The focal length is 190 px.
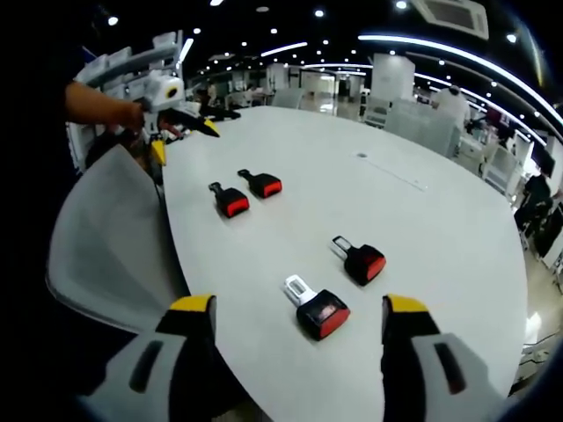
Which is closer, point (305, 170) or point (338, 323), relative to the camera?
point (338, 323)

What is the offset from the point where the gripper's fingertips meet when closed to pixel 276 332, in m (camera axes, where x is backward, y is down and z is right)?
(-0.056, 0.073, -0.017)

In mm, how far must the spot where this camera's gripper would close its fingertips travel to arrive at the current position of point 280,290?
107

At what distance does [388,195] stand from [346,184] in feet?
0.360

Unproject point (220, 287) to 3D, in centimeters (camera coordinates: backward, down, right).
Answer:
(-22.5, 9.9, -9.1)

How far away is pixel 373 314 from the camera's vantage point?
19.2 centimetres

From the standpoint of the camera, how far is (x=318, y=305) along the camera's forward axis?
0.604ft

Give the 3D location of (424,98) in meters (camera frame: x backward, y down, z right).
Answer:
(-3.562, -3.497, 4.108)

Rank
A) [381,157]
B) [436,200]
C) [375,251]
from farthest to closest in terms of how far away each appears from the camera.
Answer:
[381,157]
[436,200]
[375,251]

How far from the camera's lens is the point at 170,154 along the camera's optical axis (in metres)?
0.667

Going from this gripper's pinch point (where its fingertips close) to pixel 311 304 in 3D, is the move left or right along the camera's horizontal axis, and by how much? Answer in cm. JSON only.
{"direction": "right", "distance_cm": 2.3}

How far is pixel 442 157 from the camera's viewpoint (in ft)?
2.371

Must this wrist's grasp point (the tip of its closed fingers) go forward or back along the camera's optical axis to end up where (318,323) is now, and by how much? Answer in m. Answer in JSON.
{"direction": "forward", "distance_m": 0.041}

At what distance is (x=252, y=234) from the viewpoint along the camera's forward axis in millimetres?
305

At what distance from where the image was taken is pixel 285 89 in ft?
5.256

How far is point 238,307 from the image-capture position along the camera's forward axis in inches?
8.08

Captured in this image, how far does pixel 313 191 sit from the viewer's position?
0.406 m

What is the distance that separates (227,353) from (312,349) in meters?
0.096

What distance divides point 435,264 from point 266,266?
28.9 centimetres

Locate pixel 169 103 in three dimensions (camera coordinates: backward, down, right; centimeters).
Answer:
(-25.9, -22.1, -23.3)

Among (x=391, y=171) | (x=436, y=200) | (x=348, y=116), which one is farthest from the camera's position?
(x=348, y=116)

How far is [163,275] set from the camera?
22.5cm

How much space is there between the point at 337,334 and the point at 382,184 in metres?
0.395

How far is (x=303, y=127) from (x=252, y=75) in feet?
20.267

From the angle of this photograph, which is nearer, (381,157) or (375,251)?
(375,251)

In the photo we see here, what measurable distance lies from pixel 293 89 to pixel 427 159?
4.767 ft

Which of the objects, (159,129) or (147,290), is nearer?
(147,290)
